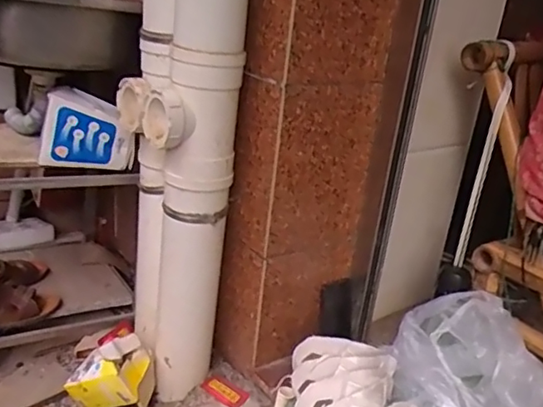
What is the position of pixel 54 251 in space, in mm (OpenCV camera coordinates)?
(-548, 121, 1442)

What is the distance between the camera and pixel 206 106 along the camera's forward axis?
881 millimetres

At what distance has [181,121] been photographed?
2.860 feet

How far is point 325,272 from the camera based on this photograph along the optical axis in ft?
3.641

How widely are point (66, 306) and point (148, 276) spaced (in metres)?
0.233

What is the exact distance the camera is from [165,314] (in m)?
1.058

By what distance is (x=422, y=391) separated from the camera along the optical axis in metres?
1.002

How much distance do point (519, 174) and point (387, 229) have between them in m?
0.254

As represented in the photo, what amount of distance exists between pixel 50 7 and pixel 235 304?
2.048ft

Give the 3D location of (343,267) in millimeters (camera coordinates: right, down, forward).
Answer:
(142, 128, 1135)

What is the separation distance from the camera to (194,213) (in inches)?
37.63

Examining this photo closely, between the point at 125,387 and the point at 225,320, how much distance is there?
22.8cm

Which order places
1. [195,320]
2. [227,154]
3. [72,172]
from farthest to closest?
[72,172]
[195,320]
[227,154]

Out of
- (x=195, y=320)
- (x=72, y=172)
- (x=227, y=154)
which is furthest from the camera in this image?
(x=72, y=172)

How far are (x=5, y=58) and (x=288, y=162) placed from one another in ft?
1.732

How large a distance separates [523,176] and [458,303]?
251mm

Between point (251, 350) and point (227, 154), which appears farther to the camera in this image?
point (251, 350)

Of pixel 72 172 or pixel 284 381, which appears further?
pixel 72 172

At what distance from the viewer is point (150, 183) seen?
1055mm

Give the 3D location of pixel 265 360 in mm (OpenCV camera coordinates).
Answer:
(-11, 302, 1091)

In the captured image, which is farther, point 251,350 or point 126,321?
point 126,321

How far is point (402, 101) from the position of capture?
1.004 m

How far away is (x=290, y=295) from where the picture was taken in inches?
42.47
